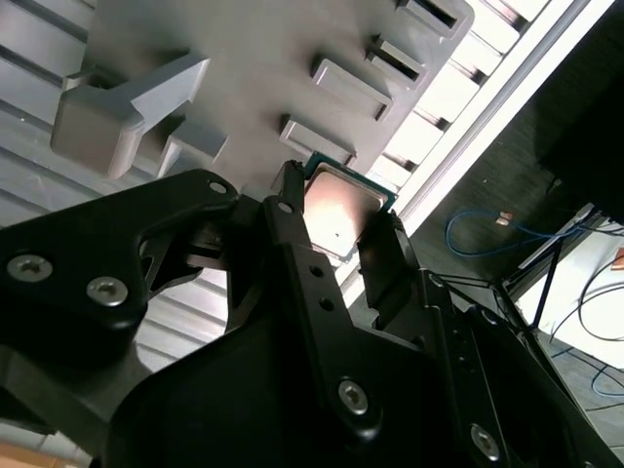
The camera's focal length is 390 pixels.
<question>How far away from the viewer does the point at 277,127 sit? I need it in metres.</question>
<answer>0.288 m</answer>
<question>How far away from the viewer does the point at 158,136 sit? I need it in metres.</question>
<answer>0.293 m</answer>
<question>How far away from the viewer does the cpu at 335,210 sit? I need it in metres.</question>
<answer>0.151 m</answer>
